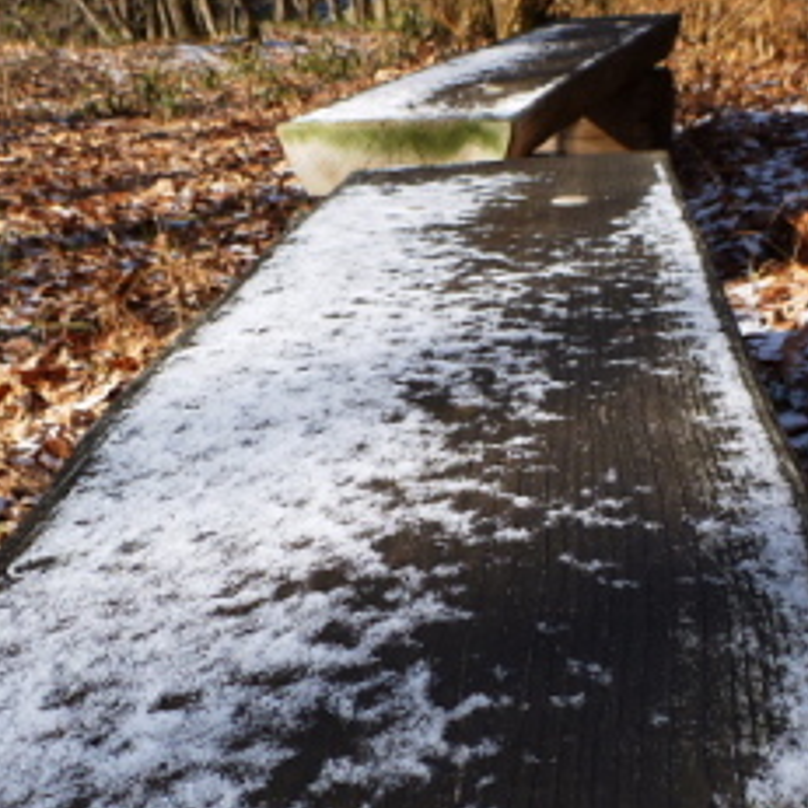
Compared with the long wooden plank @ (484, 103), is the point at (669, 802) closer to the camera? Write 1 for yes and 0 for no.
1
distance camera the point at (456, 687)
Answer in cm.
99 centimetres, roughly.
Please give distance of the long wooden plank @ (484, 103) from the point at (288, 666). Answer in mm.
About 1540 millimetres apart.
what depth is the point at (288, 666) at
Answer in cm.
Roughly 102 centimetres.
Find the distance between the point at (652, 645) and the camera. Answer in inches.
I'd estimate 40 inches.
